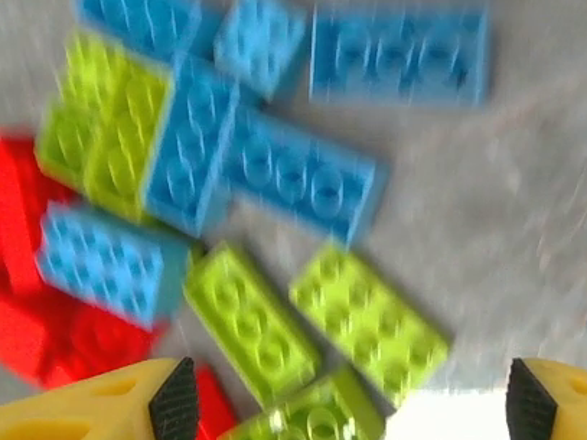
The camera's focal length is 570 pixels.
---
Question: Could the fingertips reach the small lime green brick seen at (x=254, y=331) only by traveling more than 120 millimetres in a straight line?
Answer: yes

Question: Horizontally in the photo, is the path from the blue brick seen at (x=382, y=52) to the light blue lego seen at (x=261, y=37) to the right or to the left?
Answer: left

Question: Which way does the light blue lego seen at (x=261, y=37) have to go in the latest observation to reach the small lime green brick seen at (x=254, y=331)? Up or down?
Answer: down

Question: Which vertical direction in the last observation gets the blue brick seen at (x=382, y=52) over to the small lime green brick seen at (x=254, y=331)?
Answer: down

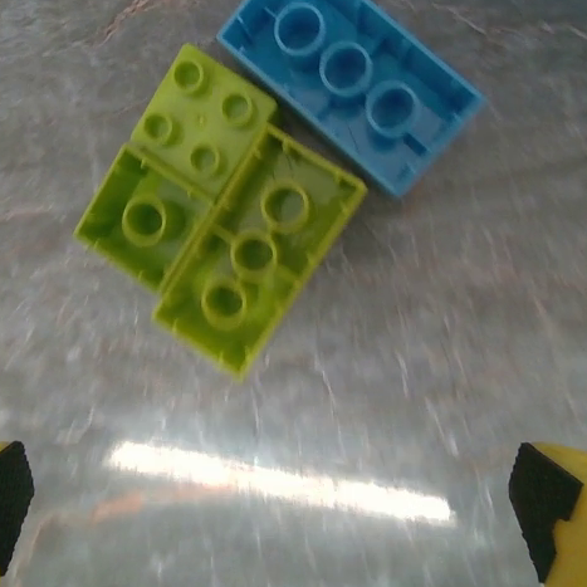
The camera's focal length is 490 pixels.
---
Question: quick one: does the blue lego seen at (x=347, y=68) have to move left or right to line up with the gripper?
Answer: left

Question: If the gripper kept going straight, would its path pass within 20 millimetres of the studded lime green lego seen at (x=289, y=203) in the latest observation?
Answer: no

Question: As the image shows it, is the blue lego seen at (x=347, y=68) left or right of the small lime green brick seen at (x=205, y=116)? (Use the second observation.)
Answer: right

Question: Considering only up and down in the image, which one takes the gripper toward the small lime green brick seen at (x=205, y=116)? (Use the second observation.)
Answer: up

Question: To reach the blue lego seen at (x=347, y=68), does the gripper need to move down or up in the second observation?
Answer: up

